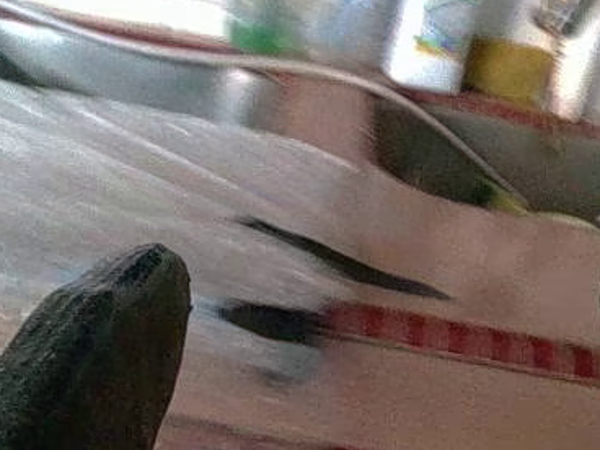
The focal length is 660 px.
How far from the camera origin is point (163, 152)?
1.169 ft

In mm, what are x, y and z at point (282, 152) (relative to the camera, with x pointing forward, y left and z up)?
(394, 10, 44)

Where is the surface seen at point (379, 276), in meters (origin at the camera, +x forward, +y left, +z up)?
(0.313, -0.038, -0.024)

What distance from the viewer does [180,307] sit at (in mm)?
101

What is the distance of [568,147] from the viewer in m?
0.712

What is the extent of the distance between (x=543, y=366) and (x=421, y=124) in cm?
43.5

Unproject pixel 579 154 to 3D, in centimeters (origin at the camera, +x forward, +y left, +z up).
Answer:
(71.3, -31.0, 7.9)

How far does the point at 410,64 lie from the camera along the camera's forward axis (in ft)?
2.295

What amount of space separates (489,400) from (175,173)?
187mm

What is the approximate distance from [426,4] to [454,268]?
1.377ft

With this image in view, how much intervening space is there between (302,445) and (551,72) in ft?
1.879

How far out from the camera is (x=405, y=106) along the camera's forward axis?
2.221ft

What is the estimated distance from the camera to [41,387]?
65 mm

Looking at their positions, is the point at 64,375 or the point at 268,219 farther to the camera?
the point at 268,219

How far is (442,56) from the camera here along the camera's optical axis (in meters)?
0.693

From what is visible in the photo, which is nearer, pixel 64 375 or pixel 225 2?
pixel 64 375

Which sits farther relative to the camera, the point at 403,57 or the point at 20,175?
the point at 403,57

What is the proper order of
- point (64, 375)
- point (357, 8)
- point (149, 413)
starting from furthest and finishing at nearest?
point (357, 8) → point (149, 413) → point (64, 375)

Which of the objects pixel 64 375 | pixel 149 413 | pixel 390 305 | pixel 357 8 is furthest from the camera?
pixel 357 8

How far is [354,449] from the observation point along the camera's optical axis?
309 millimetres

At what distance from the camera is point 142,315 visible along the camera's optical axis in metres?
0.084

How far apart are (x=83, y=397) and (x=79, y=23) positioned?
2.369 ft

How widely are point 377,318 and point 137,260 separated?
0.207 m
